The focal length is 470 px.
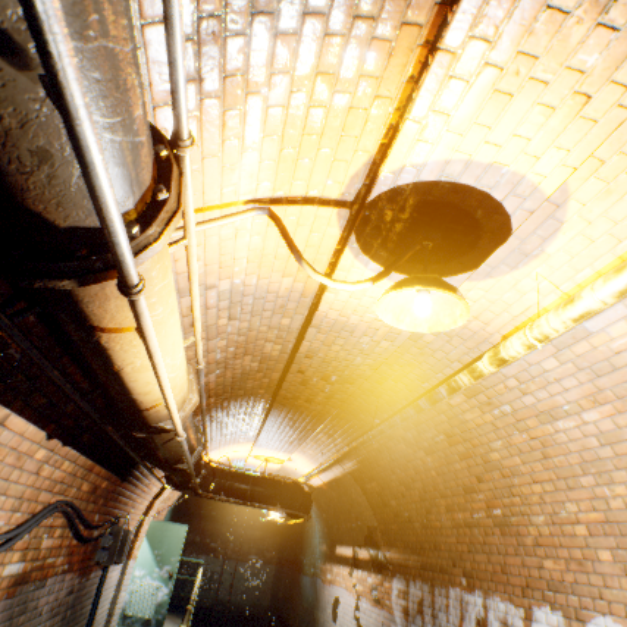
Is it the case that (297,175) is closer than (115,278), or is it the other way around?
(115,278)

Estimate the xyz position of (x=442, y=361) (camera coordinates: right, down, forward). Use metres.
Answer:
(1.15, 0.45, 4.18)

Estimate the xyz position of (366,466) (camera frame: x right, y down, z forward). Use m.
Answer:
(0.86, 2.52, 7.49)

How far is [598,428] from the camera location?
330cm

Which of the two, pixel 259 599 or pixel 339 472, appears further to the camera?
pixel 259 599

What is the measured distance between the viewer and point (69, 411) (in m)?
3.34

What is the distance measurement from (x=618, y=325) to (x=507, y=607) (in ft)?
11.0

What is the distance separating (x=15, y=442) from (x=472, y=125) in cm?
311

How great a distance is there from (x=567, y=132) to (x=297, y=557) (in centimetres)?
1669

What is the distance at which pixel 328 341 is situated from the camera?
13.8 feet

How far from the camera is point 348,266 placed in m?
3.11

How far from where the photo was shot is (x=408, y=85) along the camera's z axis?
207cm

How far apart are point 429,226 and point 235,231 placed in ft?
3.61

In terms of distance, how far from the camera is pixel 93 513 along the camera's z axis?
5246mm

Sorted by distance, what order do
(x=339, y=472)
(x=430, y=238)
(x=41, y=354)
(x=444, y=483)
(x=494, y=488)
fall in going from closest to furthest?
(x=41, y=354) < (x=430, y=238) < (x=494, y=488) < (x=444, y=483) < (x=339, y=472)

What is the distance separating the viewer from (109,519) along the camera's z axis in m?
6.12

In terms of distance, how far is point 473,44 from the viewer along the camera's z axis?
1772mm

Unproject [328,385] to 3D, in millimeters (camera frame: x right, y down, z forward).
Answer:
(163, 830, 5235)

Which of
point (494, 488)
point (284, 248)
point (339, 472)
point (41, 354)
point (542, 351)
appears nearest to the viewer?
point (41, 354)

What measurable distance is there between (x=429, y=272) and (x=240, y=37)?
5.81 feet

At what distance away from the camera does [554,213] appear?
253cm

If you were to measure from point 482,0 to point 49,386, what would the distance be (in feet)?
9.58

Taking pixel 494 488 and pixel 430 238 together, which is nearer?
pixel 430 238
